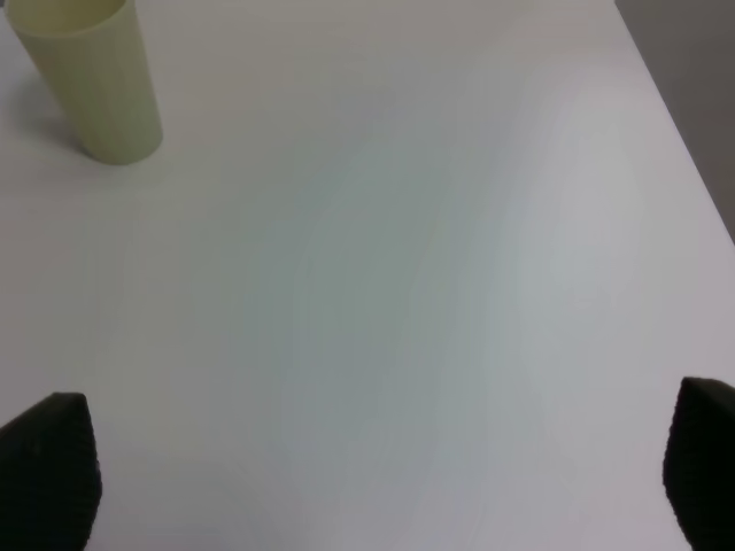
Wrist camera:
<question>Looking at the image, is the pale green cup near (93, 80) situated on the gripper's left or right?</question>
<answer>Left.</answer>
<question>How far does the camera sit from the pale green cup near (93, 80)?</question>
<answer>0.357 m.</answer>
